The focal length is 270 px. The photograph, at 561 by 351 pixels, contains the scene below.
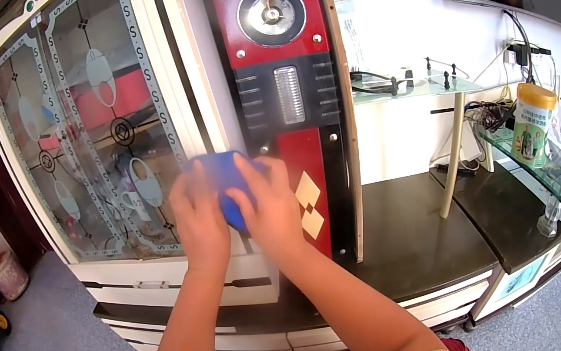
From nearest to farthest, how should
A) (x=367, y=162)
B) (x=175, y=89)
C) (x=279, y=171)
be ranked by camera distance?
(x=175, y=89) < (x=279, y=171) < (x=367, y=162)

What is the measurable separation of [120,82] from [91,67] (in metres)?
0.212

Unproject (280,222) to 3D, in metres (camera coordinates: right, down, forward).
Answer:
(0.000, 0.061, 0.344)

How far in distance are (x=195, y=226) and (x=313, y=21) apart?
0.351 m

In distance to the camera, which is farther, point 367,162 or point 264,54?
point 367,162

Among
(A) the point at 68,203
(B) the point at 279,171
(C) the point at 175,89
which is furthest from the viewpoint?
(A) the point at 68,203

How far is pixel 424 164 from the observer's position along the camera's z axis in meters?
0.857

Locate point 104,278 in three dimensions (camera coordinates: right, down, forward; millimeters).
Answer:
(-429, 254, 521)

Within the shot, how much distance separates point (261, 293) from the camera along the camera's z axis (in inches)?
21.11

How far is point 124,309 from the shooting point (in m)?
0.573

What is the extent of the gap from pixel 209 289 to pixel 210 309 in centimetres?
3.1

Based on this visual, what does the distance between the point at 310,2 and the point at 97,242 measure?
0.730 metres

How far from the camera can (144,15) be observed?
0.878ft

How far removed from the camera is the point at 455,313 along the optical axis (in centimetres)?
59.3

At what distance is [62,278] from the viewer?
1.173 m

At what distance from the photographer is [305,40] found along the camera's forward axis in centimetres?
38.0

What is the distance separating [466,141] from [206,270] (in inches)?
34.58

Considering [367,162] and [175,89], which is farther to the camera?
[367,162]

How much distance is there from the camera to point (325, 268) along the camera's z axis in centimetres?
34.4

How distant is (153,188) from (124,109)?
0.818 feet

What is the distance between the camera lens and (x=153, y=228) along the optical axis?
0.598 metres

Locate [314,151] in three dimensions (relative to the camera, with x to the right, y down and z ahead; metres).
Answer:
(0.061, -0.042, 0.476)
